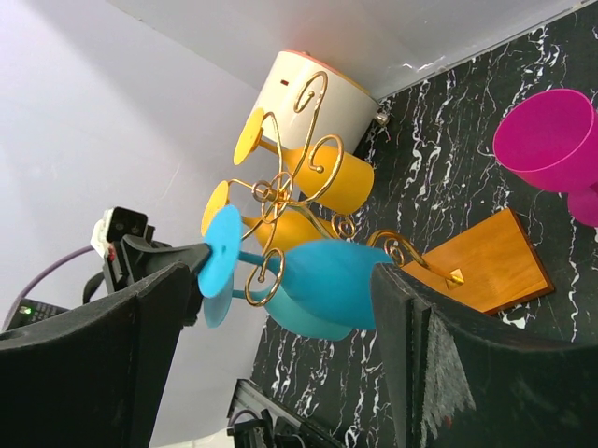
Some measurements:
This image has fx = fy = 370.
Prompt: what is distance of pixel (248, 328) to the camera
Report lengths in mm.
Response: 941

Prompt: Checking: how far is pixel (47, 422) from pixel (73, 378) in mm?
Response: 8

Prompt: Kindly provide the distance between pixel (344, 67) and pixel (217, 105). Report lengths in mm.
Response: 327

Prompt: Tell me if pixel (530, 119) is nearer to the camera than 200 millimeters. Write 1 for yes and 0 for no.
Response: 0

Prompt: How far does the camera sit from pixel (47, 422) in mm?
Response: 63

